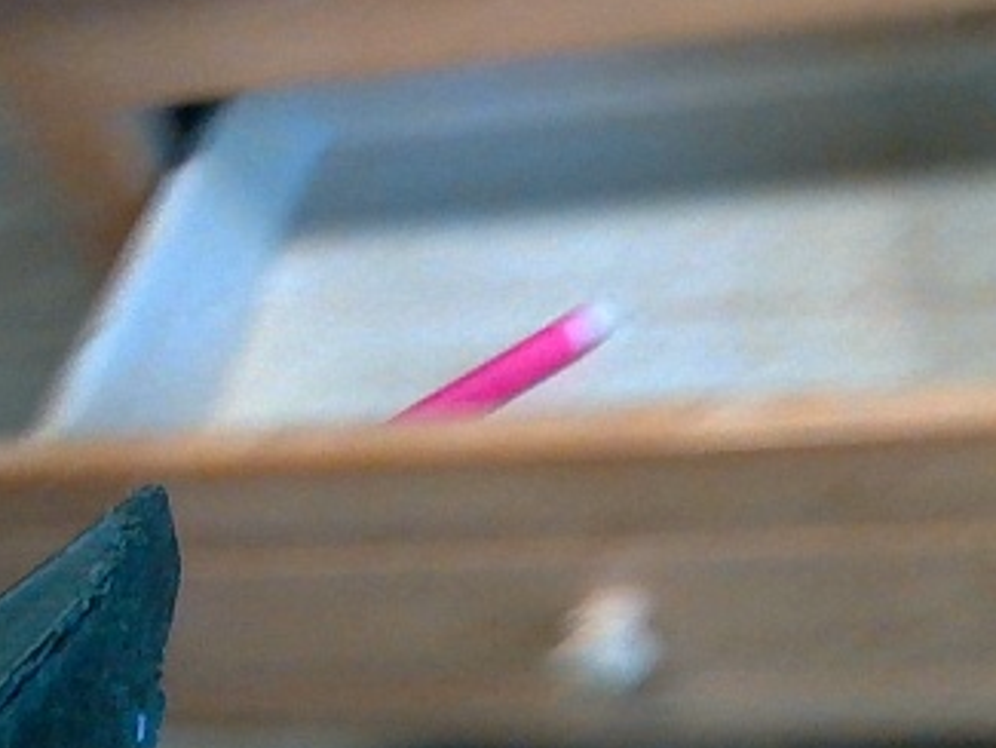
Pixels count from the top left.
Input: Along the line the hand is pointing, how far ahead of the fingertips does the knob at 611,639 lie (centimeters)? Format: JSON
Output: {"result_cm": 15.1}
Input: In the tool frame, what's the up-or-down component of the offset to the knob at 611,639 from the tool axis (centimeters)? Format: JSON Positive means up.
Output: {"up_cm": -18.2}
